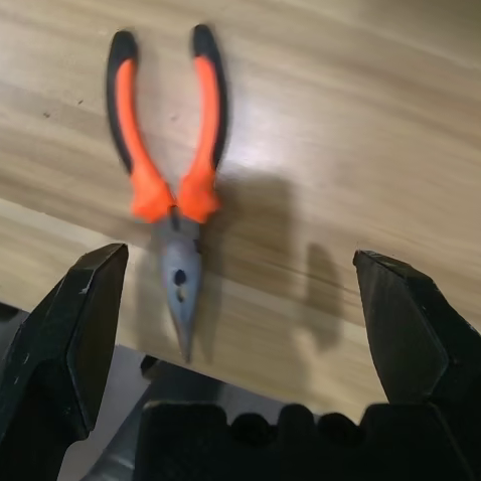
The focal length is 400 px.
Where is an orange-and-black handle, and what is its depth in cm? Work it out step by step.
Pixel: (153, 201)
Endpoints: (112, 42), (155, 221)
Size in pixels = sqrt((155 - 112)^2 + (221 - 42)^2) = 184 px
Real size: about 9.1 cm
Depth = focal length * real size / size in pixels = 400 * 9.1 / 184 = 19.8 cm
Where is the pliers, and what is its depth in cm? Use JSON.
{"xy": [176, 218], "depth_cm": 20.2}
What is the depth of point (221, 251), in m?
0.214
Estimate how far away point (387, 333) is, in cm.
10.6
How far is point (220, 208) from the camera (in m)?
0.211
